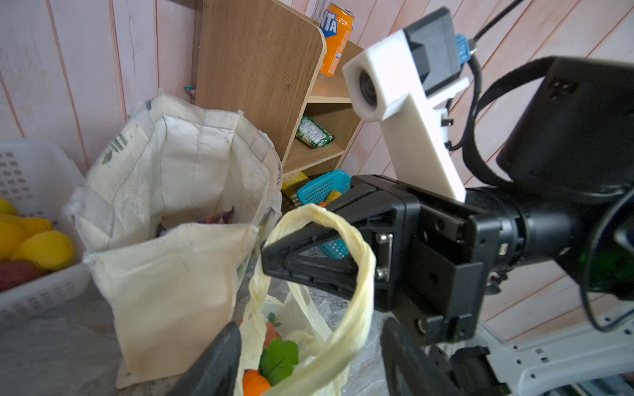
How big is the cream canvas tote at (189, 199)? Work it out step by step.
Actual size ≈ 30.3 cm
Opposite edges: (113, 316), (244, 117)
Size in pixels = √((244 - 113)² + (316 - 117)²) = 238 px
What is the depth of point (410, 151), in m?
0.125
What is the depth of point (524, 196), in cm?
13.8
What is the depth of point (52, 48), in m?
0.343
